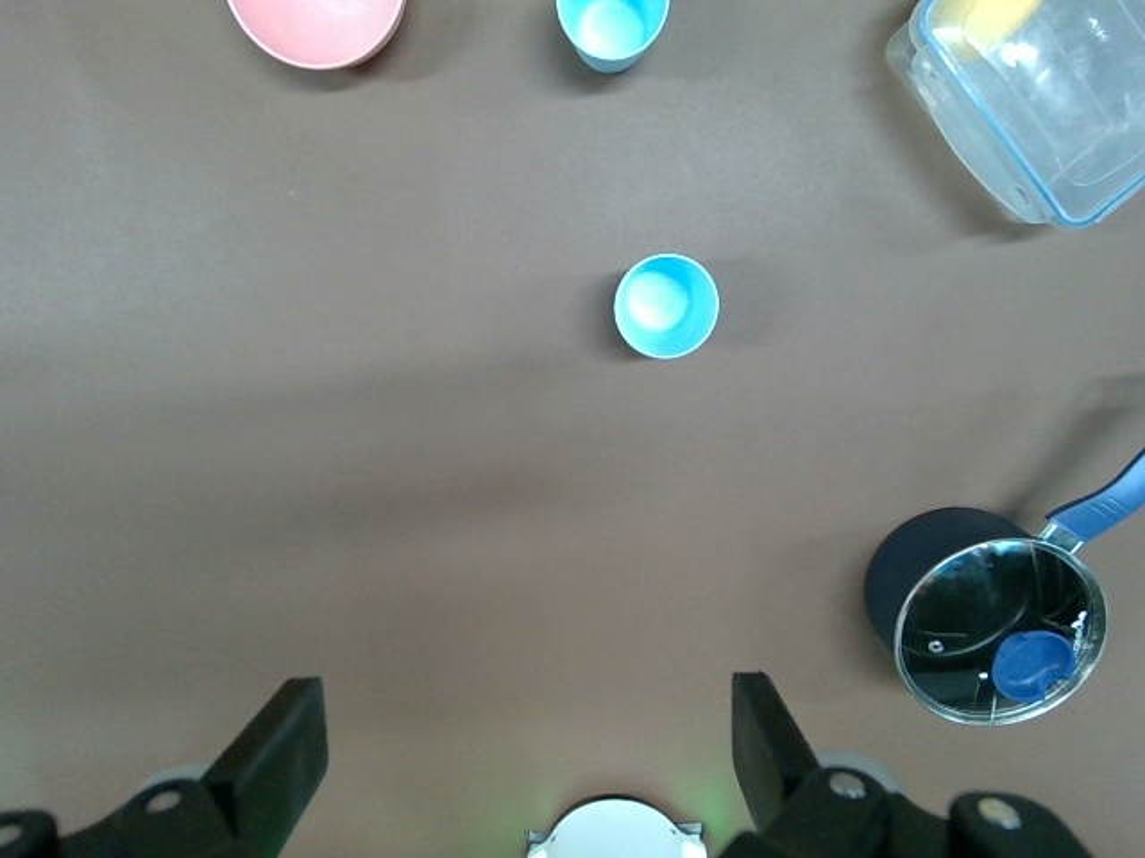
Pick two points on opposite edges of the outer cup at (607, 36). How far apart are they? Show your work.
Physical size ≈ 6.6 cm
Opposite edges: (568, 36), (657, 36)
Size in pixels = 657 - 568 = 89 px
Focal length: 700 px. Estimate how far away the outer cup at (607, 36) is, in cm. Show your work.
Distance from the camera = focal length * physical size / size in pixels = 700 * 6.6 / 89 = 51.9 cm
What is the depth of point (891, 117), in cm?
54.9
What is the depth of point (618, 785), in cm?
71.3
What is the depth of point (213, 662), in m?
0.682
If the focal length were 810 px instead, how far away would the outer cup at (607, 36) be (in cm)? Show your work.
Distance from the camera = focal length * physical size / size in pixels = 810 * 6.6 / 89 = 60.1 cm
